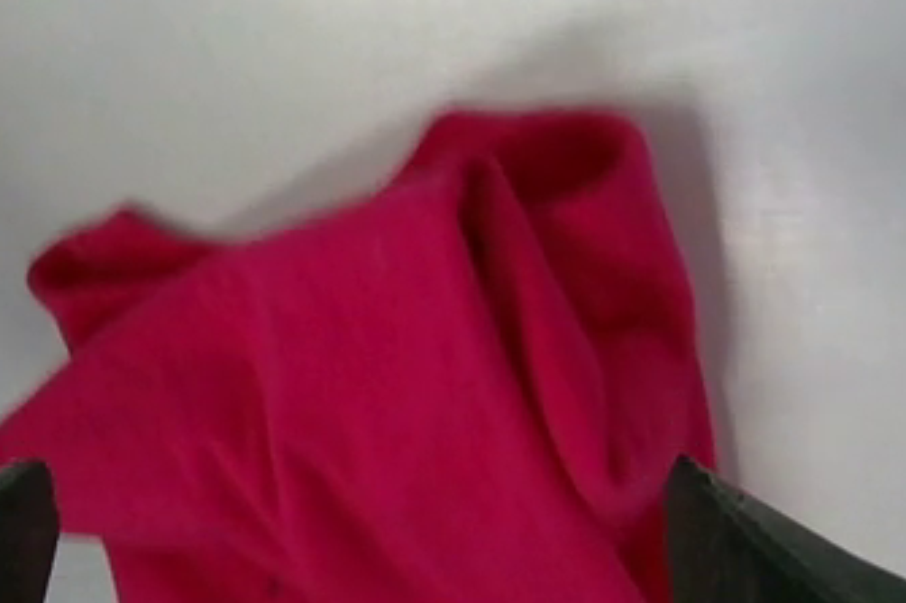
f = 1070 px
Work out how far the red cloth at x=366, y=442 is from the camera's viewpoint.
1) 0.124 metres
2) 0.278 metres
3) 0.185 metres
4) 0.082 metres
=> 2
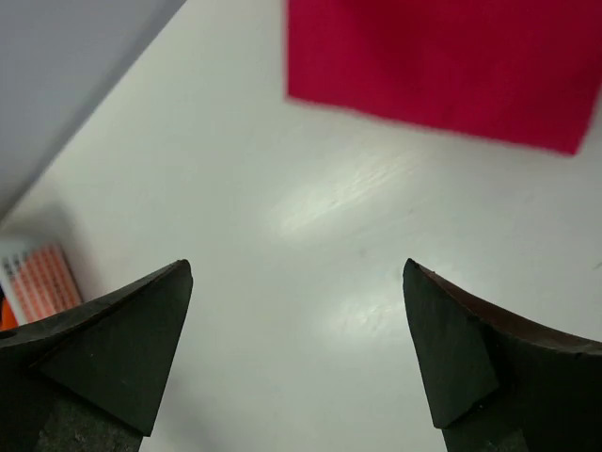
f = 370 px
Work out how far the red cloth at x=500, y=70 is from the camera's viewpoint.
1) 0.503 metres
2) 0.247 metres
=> 2
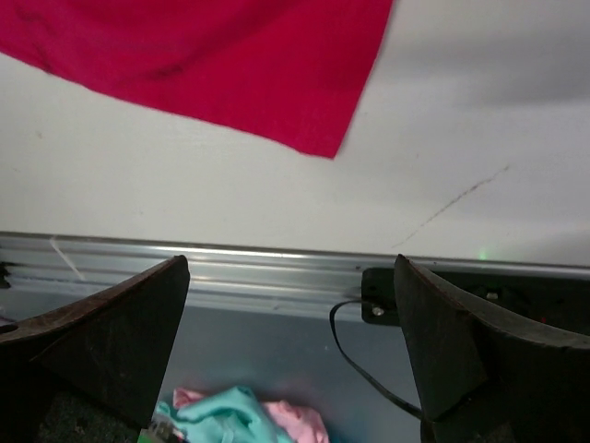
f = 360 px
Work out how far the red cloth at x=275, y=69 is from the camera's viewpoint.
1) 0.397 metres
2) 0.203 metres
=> 2
